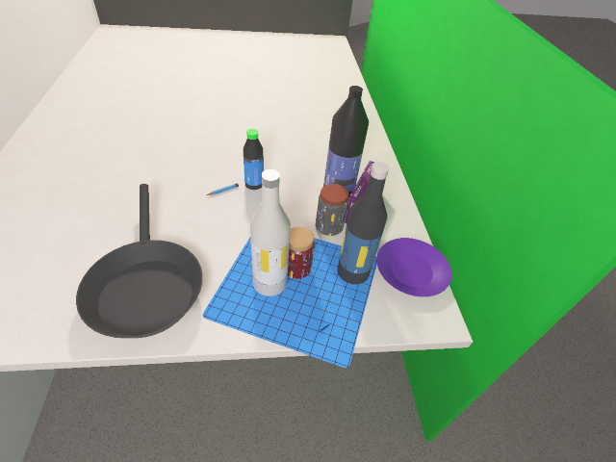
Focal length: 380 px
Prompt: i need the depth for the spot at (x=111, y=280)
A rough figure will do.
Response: roughly 821 mm

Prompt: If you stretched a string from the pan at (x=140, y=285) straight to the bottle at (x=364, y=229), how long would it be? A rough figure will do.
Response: roughly 489 mm

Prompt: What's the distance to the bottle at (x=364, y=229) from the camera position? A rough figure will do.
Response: roughly 740 mm

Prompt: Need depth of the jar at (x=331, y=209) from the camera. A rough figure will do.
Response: roughly 894 mm

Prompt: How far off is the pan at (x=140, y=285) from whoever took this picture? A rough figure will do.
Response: roughly 818 mm

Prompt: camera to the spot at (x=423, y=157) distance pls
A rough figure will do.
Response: roughly 1298 mm

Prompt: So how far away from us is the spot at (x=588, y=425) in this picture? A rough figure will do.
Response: roughly 1382 mm

